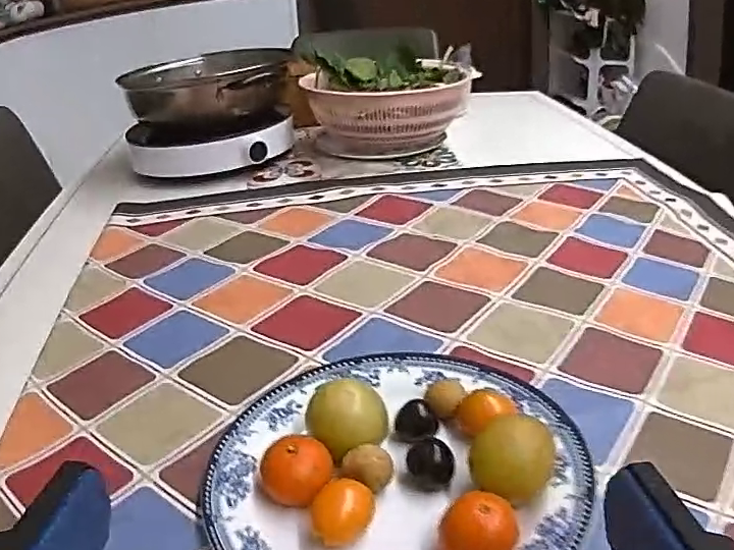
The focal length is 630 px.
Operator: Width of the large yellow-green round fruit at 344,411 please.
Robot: 4.5 cm.
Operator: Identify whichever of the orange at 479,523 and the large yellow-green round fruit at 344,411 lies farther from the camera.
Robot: The large yellow-green round fruit.
